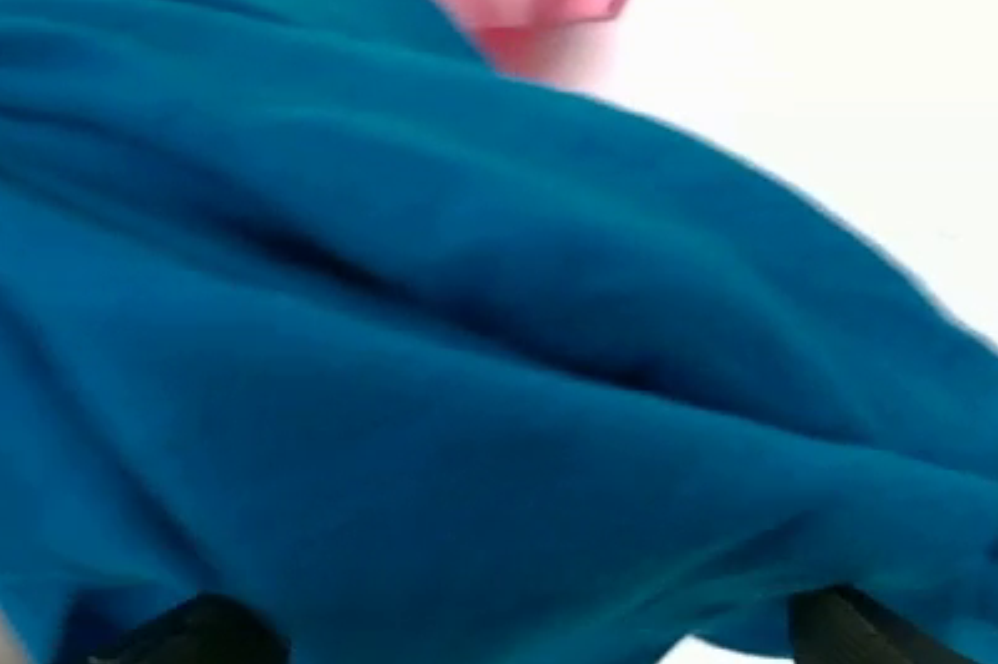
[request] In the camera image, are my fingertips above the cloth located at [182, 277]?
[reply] no
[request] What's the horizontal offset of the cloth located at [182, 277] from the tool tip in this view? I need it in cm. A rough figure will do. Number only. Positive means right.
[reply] -3
